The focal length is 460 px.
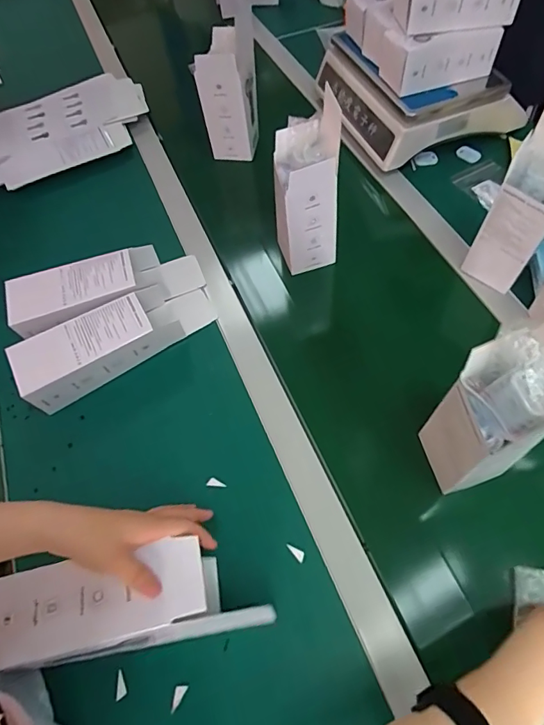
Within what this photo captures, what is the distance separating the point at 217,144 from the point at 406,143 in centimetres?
32.2

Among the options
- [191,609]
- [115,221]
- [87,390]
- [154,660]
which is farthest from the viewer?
[115,221]

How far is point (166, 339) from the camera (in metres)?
0.601

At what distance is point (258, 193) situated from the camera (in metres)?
0.848

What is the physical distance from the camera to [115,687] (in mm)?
466

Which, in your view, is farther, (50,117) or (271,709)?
(50,117)

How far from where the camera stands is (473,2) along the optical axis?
576 mm

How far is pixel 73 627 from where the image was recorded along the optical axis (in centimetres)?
42.5

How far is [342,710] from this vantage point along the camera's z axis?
44.0 centimetres

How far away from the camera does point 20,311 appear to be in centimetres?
57.8

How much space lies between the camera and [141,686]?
467 millimetres

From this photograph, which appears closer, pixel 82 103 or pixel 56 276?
pixel 56 276

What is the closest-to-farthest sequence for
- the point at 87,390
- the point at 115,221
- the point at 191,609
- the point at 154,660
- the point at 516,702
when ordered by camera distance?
the point at 516,702, the point at 191,609, the point at 154,660, the point at 87,390, the point at 115,221

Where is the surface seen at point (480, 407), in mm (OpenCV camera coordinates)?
(191, 39, 417)

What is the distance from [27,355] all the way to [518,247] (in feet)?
1.992

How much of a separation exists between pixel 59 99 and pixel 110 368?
609mm

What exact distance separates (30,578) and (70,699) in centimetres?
12.1

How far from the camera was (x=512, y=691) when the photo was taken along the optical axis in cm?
36.0

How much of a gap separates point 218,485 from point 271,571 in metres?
0.105

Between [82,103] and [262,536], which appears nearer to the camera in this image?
[262,536]

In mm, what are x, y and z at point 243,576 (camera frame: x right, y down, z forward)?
(-28, 214, 496)

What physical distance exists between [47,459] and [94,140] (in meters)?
0.591

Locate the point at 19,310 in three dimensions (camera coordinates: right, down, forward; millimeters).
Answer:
(-313, -69, 580)
